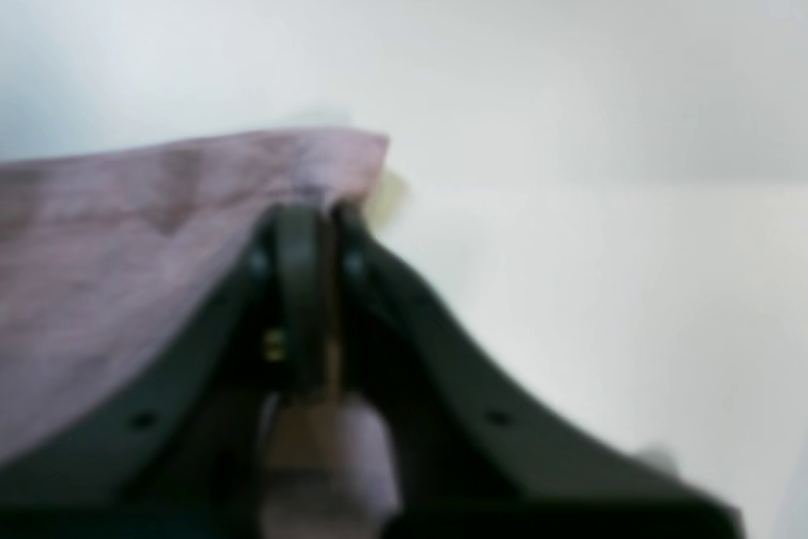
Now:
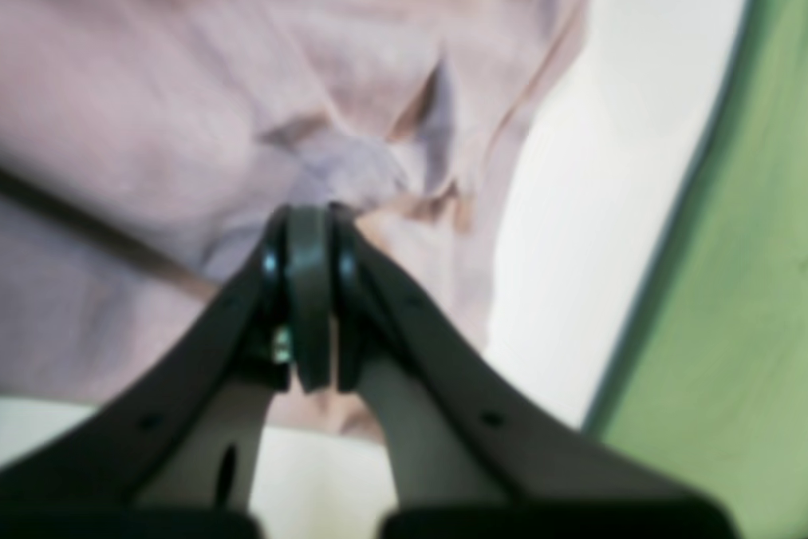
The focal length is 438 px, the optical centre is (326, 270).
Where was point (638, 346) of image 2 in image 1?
out of view
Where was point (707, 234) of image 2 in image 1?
out of view
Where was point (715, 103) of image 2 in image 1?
out of view
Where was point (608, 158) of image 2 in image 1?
out of view
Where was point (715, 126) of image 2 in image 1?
out of view
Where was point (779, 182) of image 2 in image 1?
out of view
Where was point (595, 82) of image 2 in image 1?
out of view
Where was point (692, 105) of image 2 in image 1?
out of view
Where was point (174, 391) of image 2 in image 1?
on the gripper
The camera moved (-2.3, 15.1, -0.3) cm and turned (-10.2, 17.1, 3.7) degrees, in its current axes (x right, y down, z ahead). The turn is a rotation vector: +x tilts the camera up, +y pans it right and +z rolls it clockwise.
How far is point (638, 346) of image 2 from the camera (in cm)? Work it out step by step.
In image 1: out of view, so can't triangulate
Depth ≈ 23.3 cm
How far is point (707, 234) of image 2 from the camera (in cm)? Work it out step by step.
In image 1: out of view, so can't triangulate
Depth ≈ 23.4 cm
